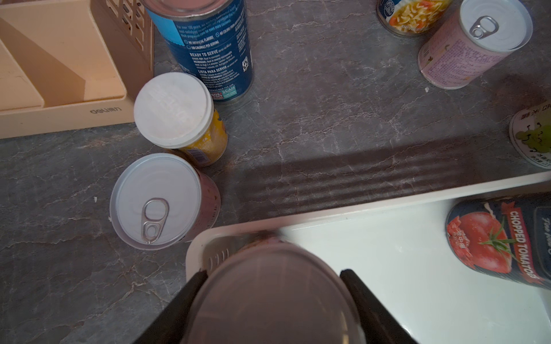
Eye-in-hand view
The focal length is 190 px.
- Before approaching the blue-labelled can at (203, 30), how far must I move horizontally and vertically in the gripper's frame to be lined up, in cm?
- 5.5 cm to the left, 11.2 cm up.
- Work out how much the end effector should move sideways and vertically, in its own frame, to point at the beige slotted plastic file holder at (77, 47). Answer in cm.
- 20.4 cm to the left, 10.5 cm up.
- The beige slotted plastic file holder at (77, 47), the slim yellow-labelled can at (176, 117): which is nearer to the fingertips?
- The slim yellow-labelled can.
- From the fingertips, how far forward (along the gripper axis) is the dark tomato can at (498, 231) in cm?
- 6.3 cm.
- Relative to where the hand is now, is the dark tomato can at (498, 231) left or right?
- Right.
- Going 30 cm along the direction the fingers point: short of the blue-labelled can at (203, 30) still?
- Nope.
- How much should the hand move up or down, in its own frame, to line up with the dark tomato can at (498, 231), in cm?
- 3.0 cm down.
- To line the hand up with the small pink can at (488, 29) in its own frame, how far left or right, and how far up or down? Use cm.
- 22.7 cm to the right, 12.1 cm up.
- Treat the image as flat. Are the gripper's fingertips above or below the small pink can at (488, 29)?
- Below.
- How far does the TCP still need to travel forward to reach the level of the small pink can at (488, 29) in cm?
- 18.2 cm.
